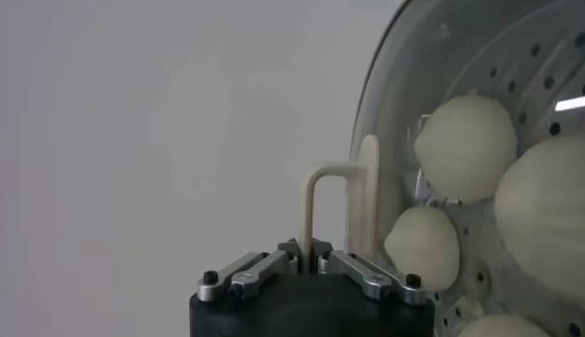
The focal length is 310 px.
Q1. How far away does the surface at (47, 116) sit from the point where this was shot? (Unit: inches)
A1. 19.3 inches

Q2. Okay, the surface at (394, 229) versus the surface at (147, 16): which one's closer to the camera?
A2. the surface at (394, 229)

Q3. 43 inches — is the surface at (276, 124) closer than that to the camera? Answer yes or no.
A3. yes

